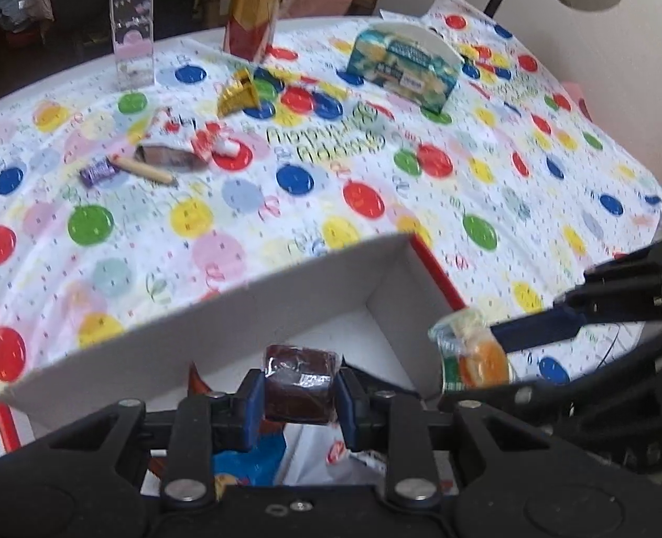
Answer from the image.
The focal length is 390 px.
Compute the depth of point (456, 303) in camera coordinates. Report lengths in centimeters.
Roughly 24.5 cm from the viewpoint.

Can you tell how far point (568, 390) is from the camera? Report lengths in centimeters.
10.6 cm.

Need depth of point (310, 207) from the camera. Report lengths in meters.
Approximately 0.390 m.

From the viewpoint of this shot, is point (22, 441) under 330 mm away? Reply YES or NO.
YES

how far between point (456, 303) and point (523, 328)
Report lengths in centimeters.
Just about 6.3 cm.

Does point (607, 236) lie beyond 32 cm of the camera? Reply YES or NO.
YES

